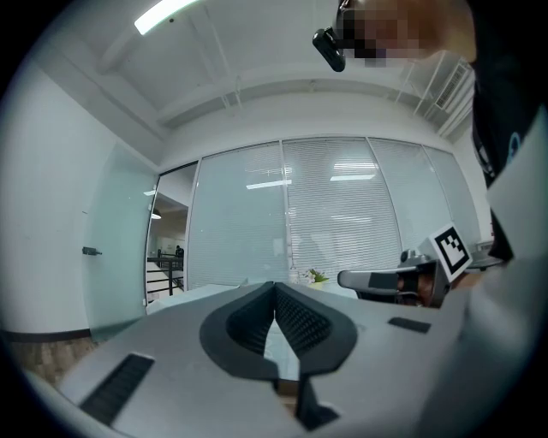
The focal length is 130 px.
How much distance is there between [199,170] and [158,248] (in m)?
2.108

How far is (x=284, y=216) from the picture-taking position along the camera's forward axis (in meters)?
1.184

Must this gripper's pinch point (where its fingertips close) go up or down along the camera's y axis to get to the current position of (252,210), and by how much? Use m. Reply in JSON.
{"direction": "up", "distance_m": 0.133}

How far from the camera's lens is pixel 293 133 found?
1.418 metres

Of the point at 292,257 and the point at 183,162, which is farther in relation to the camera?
the point at 183,162

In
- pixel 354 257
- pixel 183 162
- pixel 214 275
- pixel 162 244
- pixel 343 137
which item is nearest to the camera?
pixel 354 257

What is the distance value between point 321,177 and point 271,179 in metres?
0.510

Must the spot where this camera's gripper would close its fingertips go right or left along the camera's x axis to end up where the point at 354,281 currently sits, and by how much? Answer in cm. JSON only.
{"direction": "right", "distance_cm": 10.4}

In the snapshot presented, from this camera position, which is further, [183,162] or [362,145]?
[183,162]

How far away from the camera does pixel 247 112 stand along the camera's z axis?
1.700 m

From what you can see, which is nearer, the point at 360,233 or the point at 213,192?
the point at 360,233

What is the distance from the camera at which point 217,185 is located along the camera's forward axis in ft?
4.645

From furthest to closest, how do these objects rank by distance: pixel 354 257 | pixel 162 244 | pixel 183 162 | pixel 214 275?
pixel 162 244
pixel 183 162
pixel 214 275
pixel 354 257

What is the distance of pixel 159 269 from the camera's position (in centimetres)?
204.6

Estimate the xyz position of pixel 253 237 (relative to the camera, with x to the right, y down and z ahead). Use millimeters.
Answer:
(-187, 173, 1186)

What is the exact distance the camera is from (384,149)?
47.00 inches

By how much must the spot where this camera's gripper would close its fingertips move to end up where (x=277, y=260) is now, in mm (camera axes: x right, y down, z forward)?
(26, 310, 985)

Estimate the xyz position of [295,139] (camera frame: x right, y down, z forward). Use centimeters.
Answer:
(26.4, -95.8, 140.6)

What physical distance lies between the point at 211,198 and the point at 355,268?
63.37 inches

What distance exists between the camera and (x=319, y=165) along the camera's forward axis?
1273 millimetres

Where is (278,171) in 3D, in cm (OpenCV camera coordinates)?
(5.0, -50.5, 132.2)

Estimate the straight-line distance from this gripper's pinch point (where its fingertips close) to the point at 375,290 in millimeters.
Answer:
128

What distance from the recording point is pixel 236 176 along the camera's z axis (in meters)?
1.401

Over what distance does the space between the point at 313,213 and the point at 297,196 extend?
228mm

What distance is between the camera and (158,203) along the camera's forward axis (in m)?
2.271

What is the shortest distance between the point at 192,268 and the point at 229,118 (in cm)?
225.1

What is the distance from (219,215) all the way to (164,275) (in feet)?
7.372
